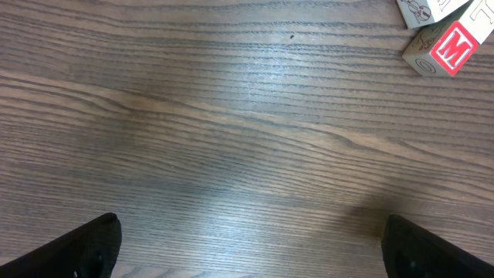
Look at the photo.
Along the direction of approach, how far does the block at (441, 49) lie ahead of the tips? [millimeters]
128 mm.
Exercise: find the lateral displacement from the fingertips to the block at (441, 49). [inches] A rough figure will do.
6 in right.
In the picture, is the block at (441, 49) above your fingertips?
Yes.
